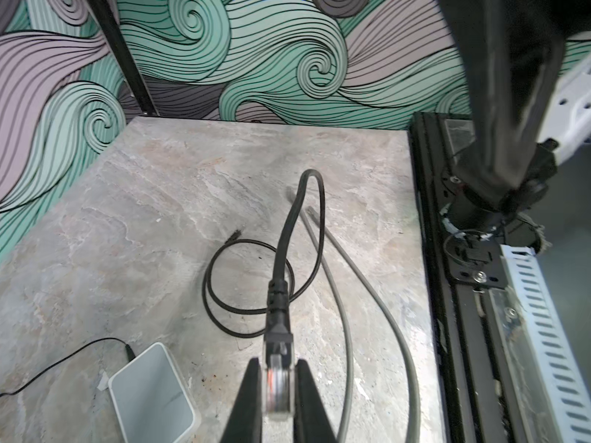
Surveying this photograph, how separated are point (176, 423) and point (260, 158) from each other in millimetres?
442

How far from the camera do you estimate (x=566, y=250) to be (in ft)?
1.29

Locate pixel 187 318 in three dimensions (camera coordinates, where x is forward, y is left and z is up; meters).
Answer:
(0.338, 0.154, -0.129)

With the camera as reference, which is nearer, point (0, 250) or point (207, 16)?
point (0, 250)

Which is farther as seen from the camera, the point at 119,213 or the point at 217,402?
the point at 119,213

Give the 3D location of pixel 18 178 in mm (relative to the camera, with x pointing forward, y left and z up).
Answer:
(438, 539, 80)

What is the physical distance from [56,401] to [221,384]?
208 millimetres

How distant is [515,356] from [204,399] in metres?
0.37

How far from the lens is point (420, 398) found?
286mm

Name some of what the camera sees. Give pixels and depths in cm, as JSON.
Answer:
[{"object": "plug", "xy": [276, 383], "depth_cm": 8.2}, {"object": "tabletop", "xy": [117, 230], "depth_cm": 43.4}]

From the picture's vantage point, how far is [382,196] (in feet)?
1.53

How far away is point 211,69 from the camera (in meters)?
0.62

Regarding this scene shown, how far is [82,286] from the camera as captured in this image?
36.8 cm

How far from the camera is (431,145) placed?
543 mm

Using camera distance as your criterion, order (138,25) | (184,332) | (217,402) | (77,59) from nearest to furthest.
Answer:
(217,402)
(184,332)
(77,59)
(138,25)

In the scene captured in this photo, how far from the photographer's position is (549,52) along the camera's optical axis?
0.245ft

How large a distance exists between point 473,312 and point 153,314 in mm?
437

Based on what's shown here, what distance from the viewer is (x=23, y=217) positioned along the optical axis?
0.45m
